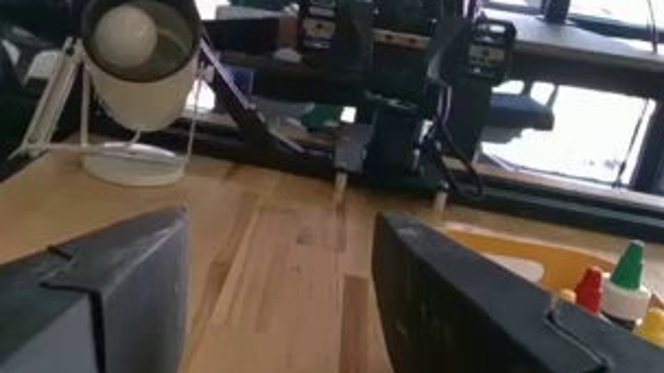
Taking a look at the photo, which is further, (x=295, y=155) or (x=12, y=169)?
(x=295, y=155)

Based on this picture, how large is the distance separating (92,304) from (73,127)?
719 mm

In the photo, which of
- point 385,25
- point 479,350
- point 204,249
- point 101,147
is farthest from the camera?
point 101,147

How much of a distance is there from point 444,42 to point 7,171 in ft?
1.35

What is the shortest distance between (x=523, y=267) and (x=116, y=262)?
17.95 inches

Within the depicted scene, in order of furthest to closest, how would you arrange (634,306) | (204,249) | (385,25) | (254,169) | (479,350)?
(254,169) > (385,25) > (204,249) > (634,306) > (479,350)

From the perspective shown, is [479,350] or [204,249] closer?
[479,350]

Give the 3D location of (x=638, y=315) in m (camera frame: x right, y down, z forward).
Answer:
(0.160, 0.067, 0.415)

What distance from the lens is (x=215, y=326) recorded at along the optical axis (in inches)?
18.77

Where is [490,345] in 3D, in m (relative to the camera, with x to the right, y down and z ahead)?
(0.015, 0.015, 0.075)

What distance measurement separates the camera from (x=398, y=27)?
0.63 metres

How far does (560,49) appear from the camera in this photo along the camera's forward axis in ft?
3.81

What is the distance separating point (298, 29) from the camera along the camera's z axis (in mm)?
630

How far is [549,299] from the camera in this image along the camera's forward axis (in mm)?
81

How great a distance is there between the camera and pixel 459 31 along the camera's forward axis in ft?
2.04

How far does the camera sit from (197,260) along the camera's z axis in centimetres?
55.5

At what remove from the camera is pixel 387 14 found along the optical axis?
0.63m

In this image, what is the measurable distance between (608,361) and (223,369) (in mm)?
391

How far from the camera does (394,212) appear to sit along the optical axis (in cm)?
73.3

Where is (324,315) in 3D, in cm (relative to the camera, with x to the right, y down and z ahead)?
(-0.8, 9.0, 52.1)

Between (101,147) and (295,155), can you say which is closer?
(101,147)

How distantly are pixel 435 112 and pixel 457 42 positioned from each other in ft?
0.51
